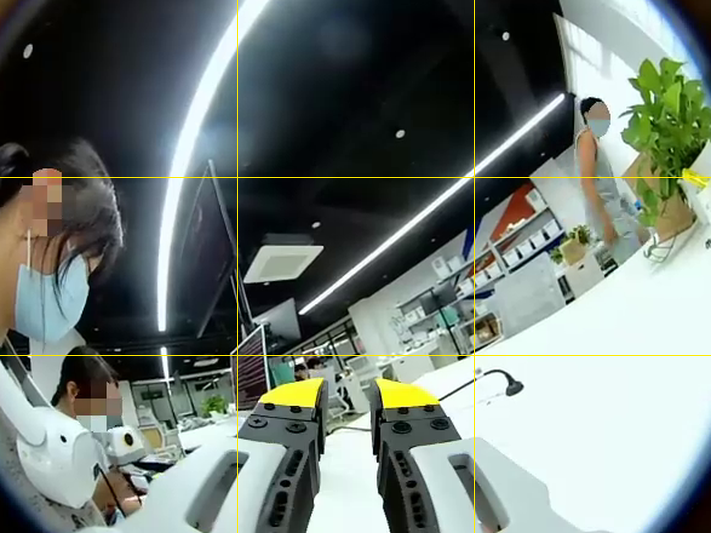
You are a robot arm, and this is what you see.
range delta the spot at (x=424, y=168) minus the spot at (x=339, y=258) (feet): -3.9
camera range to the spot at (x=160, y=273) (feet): 7.8
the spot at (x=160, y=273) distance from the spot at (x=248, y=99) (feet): 7.3
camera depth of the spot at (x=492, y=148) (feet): 9.8
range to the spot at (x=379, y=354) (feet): 16.3
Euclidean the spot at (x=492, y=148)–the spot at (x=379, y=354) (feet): 14.0
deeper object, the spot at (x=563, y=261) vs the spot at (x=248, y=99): spot at (x=563, y=261)
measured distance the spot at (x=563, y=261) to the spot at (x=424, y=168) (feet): 6.7
